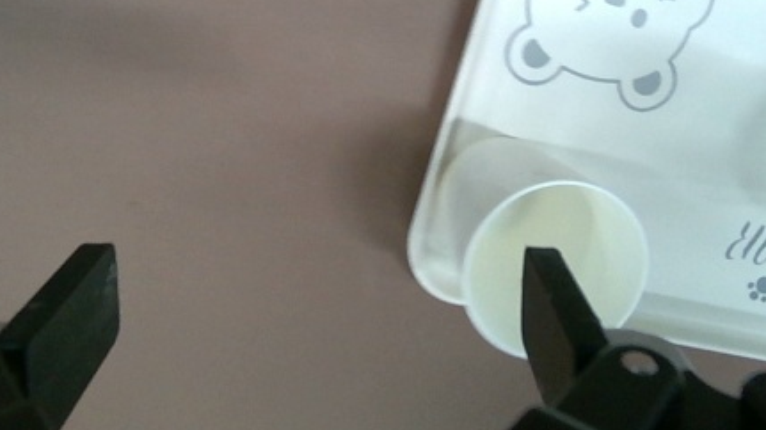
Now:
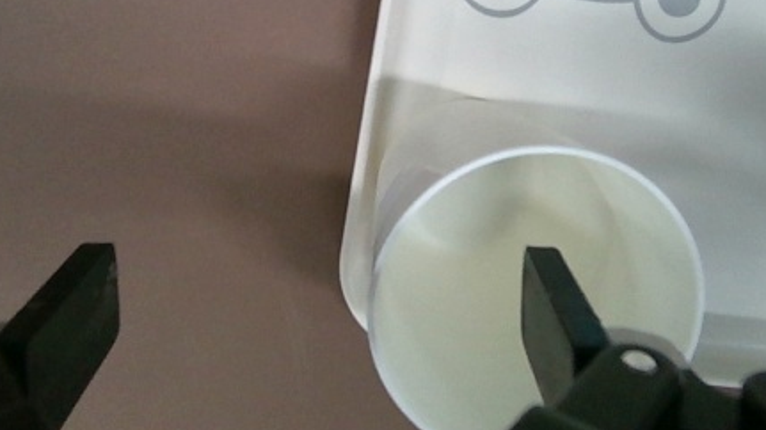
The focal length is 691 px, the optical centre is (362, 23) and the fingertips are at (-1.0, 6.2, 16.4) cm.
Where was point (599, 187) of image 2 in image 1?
[591, 205]
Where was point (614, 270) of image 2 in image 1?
[593, 256]
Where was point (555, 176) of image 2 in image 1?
[561, 194]
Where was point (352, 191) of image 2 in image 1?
[424, 190]
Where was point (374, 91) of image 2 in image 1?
[447, 127]
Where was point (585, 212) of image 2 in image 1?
[576, 219]
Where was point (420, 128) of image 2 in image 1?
[473, 154]
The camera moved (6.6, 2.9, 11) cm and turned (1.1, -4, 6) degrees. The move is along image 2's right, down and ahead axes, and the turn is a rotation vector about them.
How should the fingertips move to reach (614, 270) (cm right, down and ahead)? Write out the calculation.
In image 1: (593, 256)
Lens distortion: small
Without the rotation = (593, 256) rotated by (-1.1, 4, -6) degrees = (675, 249)
Shift in x = 675 - 614 = 61 px
Pixels from centre = 675 - 362 = 313 px
Depth = (focal length * move right - pixels from centre * move ahead) / shift = (691 * 6.6 - 313 * 11) / 61 = (4560.6 - 3443) / 61 = 1117.6 / 61 = 18.3 cm
Right of the camera = (x - centre x) * depth / focal length = (614 - 362) * 18.3 / 691 = 6.7 cm
Down from the camera = (y - centre y) * depth / focal length = (270 - 23) * 18.3 / 691 = 6.5 cm
Offset = (right, down, depth) - fingertips = (6.7, 6.5, 18.3) - (-1.0, 6.2, 16.4) = (7.7, 0.3, 1.9) cm
Would the fingertips close on that exact spot? no
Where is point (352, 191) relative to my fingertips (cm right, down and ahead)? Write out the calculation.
In image 1: (424, 190)
Lens distortion: small
Without the rotation = (424, 190) rotated by (-1.1, 4, -6) degrees = (491, 196)
Shift in x = 491 - 352 = 139 px
Pixels from centre = 491 - 362 = 129 px
Depth = (focal length * move right - pixels from centre * move ahead) / shift = (691 * 6.6 - 129 * 11) / 139 = (4560.6 - 1419) / 139 = 3141.6 / 139 = 22.6 cm
Right of the camera = (x - centre x) * depth / focal length = (352 - 362) * 22.6 / 691 = -0.3 cm
Down from the camera = (y - centre y) * depth / focal length = (191 - 23) * 22.6 / 691 = 5.5 cm
Offset = (right, down, depth) - fingertips = (-0.3, 5.5, 22.6) - (-1.0, 6.2, 16.4) = (0.7, -0.7, 6.2) cm
Would the fingertips close on that exact spot? no
